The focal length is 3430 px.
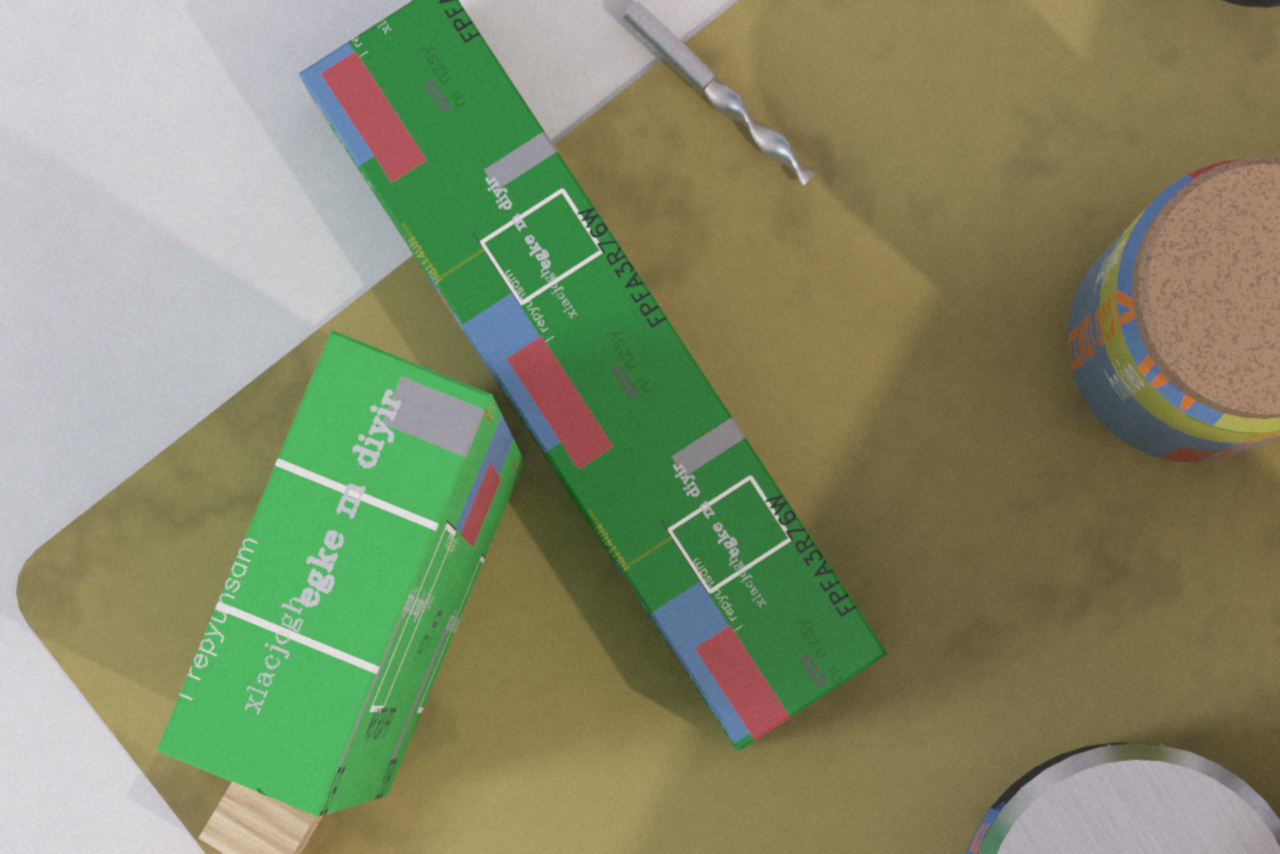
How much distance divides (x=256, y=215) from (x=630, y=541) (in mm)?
136

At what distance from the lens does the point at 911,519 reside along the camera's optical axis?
0.886m

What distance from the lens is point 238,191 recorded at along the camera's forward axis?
2.938ft

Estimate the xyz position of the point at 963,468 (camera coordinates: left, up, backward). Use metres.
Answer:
(-0.084, -0.011, -0.887)

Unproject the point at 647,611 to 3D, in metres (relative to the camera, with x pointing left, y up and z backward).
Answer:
(-0.002, -0.046, -0.857)

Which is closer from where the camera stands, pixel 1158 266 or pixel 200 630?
pixel 1158 266

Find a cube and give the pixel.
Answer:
(257, 824)

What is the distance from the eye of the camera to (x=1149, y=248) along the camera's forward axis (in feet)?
2.535

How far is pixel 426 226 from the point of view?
855mm

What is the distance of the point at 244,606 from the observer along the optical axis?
69.8 cm

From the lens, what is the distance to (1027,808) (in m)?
0.845

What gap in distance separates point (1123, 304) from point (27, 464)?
0.952 ft

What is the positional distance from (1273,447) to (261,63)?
281mm

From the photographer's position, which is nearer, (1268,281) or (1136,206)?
(1268,281)

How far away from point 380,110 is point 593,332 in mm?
77

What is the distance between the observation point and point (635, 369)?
2.796 ft

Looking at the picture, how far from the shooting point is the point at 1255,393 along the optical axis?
2.523 feet
